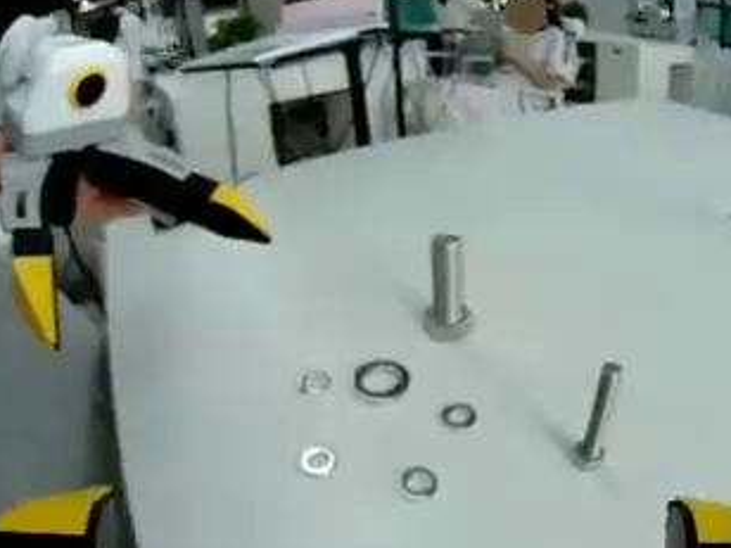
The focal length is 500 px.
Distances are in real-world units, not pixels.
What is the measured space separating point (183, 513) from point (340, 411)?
0.10m

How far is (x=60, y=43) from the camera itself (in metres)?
0.22

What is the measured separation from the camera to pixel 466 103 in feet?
6.69

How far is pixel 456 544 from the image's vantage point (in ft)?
0.64

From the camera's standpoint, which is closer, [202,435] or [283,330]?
[202,435]

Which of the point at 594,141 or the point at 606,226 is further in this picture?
the point at 594,141

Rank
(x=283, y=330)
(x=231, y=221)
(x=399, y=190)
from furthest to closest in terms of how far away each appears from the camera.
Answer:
1. (x=399, y=190)
2. (x=283, y=330)
3. (x=231, y=221)

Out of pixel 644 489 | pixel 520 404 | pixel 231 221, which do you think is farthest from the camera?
pixel 231 221

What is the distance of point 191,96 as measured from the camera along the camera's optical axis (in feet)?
6.85

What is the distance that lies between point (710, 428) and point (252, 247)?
411mm

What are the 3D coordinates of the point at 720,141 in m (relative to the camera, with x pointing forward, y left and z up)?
(0.690, -0.609, 0.233)

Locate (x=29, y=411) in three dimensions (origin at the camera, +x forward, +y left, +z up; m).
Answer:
(0.251, 0.206, -0.083)

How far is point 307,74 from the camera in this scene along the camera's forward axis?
5.699ft

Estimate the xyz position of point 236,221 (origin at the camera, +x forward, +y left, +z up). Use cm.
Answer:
(30.9, 8.1, 3.3)

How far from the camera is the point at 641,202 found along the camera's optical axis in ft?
1.59

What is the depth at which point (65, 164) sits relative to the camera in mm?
261

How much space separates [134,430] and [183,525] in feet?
0.28

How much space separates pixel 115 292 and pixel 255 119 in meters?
1.73

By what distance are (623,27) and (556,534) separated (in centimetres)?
459.2

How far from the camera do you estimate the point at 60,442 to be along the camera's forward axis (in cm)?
25.3

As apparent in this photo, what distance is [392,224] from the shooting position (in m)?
0.49

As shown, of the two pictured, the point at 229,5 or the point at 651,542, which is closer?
the point at 651,542

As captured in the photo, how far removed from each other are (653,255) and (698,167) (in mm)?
311
